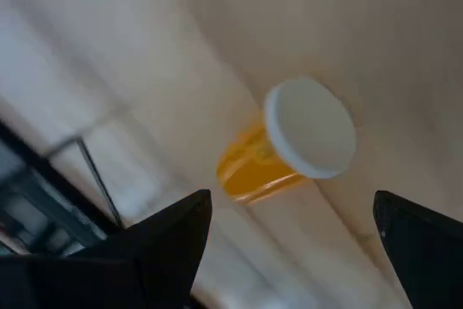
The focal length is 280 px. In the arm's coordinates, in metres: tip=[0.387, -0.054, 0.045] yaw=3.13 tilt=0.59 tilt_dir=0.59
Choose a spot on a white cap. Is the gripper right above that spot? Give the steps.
White cap: pixel (309, 128)
Going straight down, the gripper lands at: (340, 138)
Offset right in the image ≈ -0.004 m
Offset up in the image ≈ 0.024 m
Image right, in the arm's axes = (cos(yaw), sin(yaw)) = (cos(3.13), sin(3.13)) = (-1.000, 0.012)
Image up, in the arm's axes = (-sin(yaw), cos(yaw)) = (-0.012, -1.000)
Move = offset right · image right + offset up · image up = -0.004 · (-1.000, 0.012) + 0.024 · (-0.012, -1.000) = (0.004, -0.024) m
New position = tip + move = (0.387, -0.054) + (0.004, -0.024) = (0.391, -0.078) m
Length of the move = √(0.004² + (-0.024)²) = 0.024 m
Lined up (within 0.02 m)? 0.024 ≥ 0.02, so no
